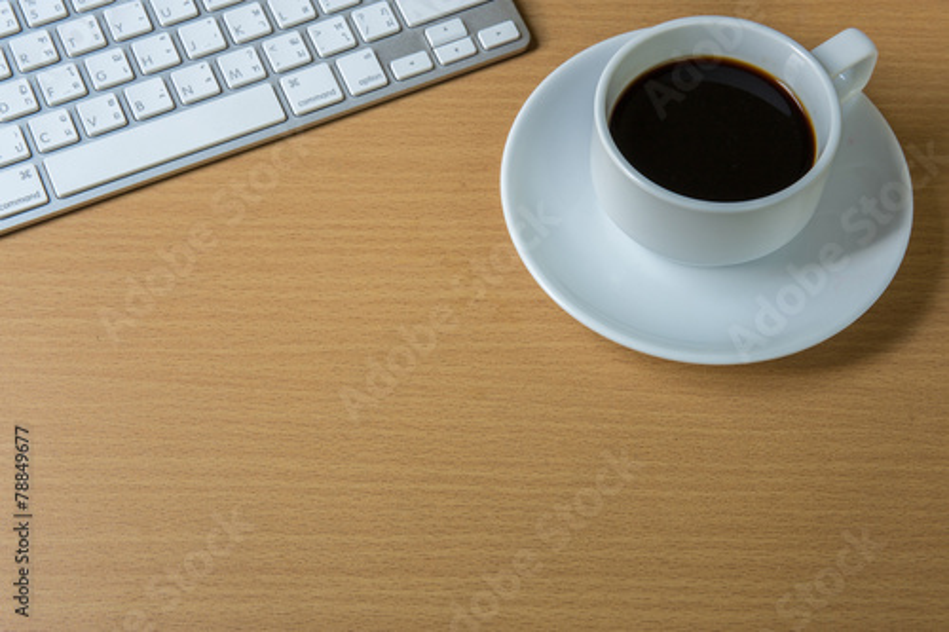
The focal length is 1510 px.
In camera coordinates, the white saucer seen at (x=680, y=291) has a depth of 54.2 centimeters.
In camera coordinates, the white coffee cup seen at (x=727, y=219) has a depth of 50.6 centimeters.
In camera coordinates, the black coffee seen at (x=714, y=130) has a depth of 53.4 centimeters.
